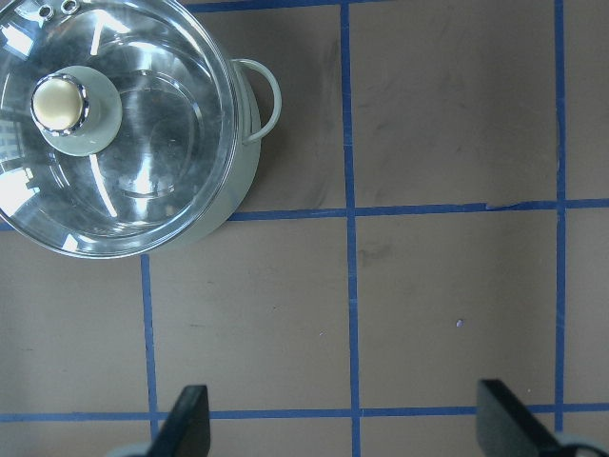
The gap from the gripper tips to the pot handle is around 11.8 inches.
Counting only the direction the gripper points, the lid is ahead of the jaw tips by 10.4 inches.
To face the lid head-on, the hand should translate 8.9 inches to the left and 3.1 inches up.
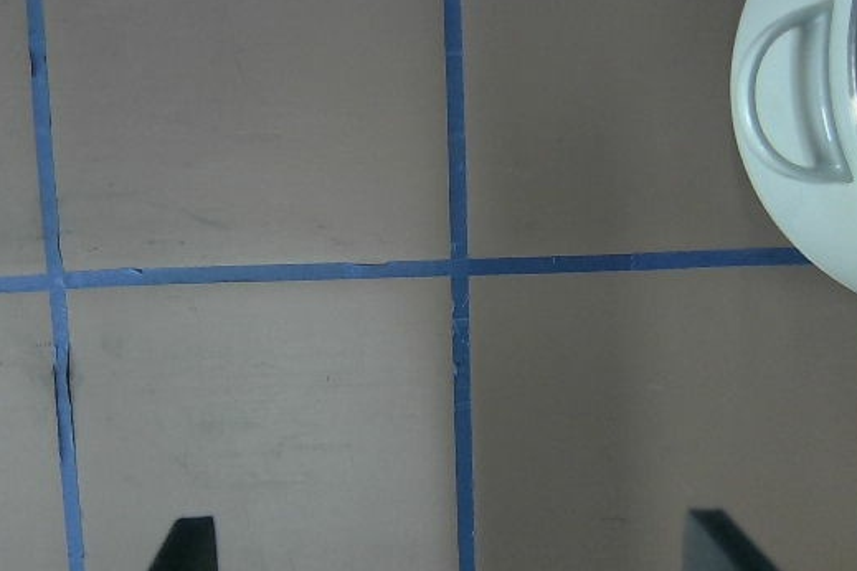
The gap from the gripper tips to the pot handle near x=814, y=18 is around 10.4 inches.
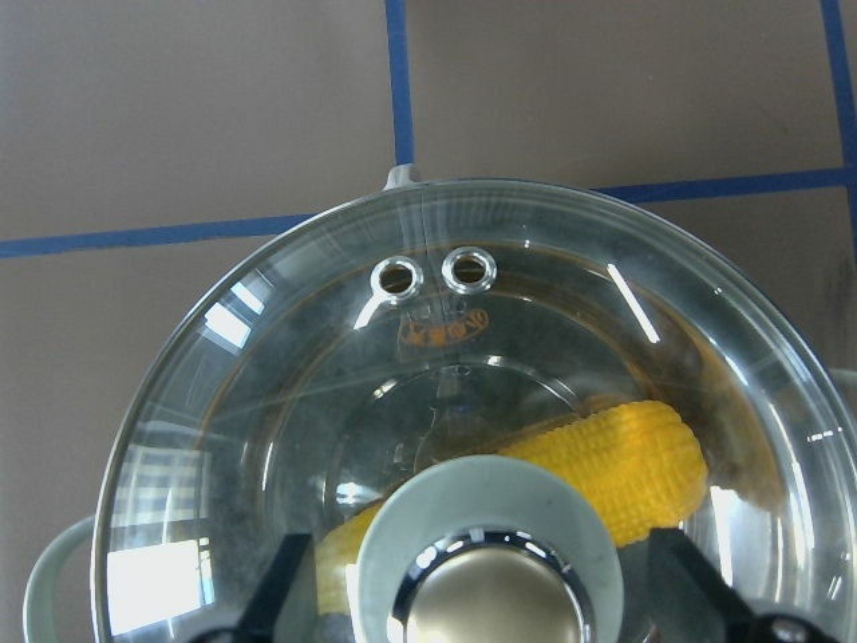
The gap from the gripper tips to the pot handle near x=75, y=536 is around 5.9 inches.
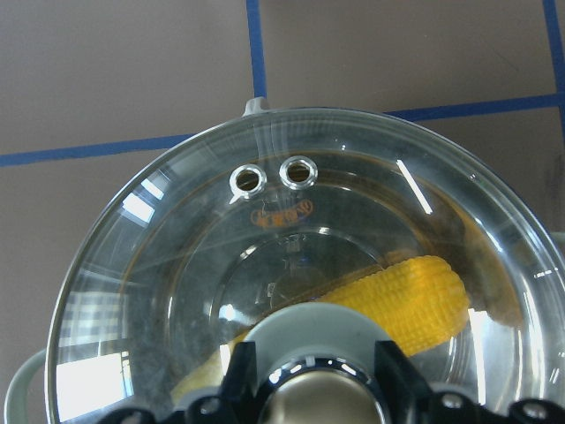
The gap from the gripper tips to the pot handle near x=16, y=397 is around 6.2 inches.
